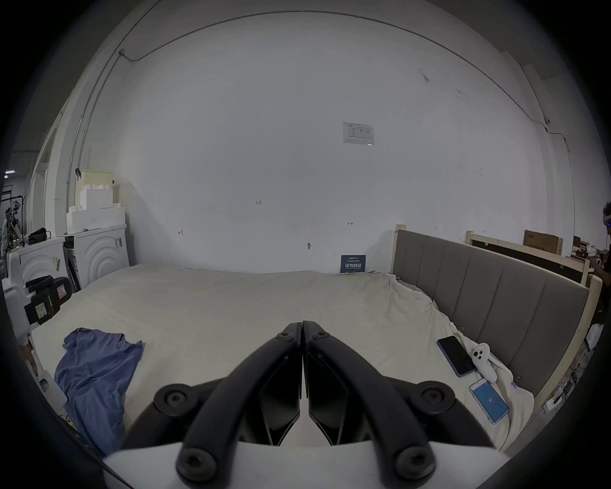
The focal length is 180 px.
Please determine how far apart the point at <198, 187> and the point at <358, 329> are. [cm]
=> ~130.6 centimeters
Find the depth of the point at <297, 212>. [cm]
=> ~115.8 centimeters
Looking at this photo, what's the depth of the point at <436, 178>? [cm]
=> ~111.1 centimeters
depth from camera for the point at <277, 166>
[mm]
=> ~1102 millimeters
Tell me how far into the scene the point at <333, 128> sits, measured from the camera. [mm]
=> ~1056 millimeters
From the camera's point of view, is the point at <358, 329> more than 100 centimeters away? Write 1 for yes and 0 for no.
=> 0
